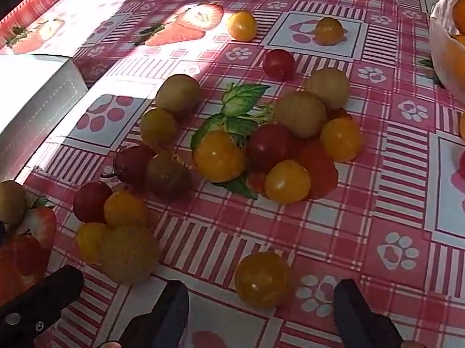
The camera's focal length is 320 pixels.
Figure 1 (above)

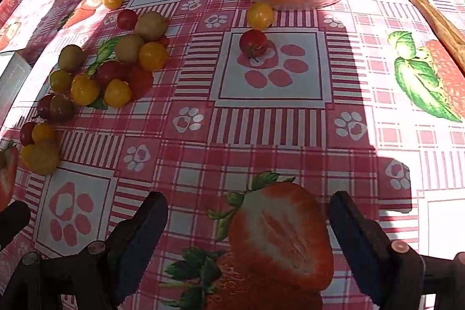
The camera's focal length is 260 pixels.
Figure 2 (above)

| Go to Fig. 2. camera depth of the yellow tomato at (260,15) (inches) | 6.7 |
